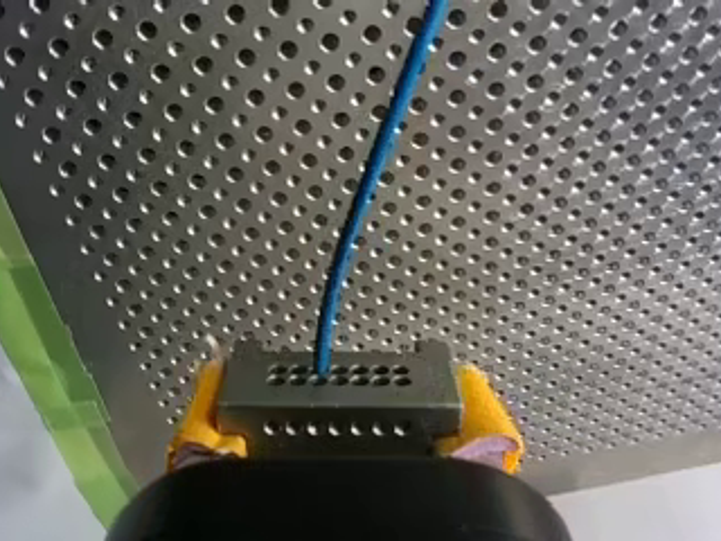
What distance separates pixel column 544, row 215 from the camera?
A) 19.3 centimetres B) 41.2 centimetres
B) 41.2 centimetres
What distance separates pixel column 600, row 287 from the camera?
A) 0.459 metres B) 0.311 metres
A) 0.459 metres
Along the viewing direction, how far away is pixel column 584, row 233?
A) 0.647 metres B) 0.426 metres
B) 0.426 metres
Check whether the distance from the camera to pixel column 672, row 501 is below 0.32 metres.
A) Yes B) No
B) No
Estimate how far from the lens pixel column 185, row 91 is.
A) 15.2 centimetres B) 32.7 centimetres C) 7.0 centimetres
B) 32.7 centimetres
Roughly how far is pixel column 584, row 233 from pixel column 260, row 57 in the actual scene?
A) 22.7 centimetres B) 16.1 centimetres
A) 22.7 centimetres
